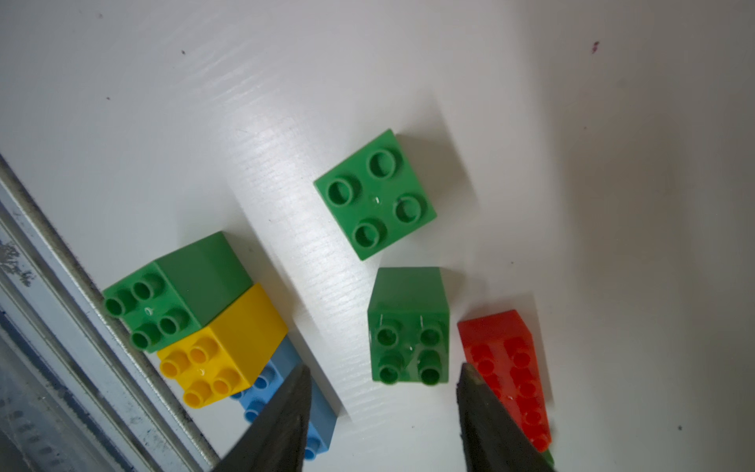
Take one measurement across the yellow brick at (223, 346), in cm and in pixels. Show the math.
Actual size ~ 3.1 cm
Edges: (208, 324), (250, 386)
Size in the image = sqrt((250 - 208)**2 + (386 - 324)**2) = 75 px
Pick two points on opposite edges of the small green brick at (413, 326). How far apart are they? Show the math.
Actual size ~ 3.2 cm
Edges: (368, 326), (448, 326)
Size in the image = 448 - 368 = 80 px
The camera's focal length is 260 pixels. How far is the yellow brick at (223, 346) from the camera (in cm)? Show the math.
Depth = focal length * actual size / size in the image = 260 * 3.1 / 75 = 10.7 cm
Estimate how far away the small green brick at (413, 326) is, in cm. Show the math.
Depth = focal length * actual size / size in the image = 260 * 3.2 / 80 = 10.4 cm
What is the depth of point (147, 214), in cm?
13.6
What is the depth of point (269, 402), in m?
0.08
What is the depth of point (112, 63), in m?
0.12
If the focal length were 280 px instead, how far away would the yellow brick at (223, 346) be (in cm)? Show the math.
Depth = focal length * actual size / size in the image = 280 * 3.1 / 75 = 11.6 cm
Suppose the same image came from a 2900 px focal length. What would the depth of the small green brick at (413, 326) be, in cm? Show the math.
Depth = focal length * actual size / size in the image = 2900 * 3.2 / 80 = 116.0 cm
